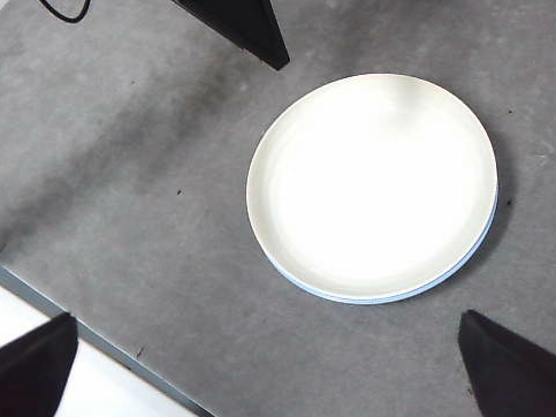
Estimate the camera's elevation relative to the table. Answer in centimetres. 40.3
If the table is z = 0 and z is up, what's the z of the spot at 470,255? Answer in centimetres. 1.7
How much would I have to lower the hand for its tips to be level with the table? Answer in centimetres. 28.6
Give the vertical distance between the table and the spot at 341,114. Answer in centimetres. 1.7
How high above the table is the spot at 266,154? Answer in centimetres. 1.5
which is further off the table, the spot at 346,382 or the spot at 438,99 spot at 438,99
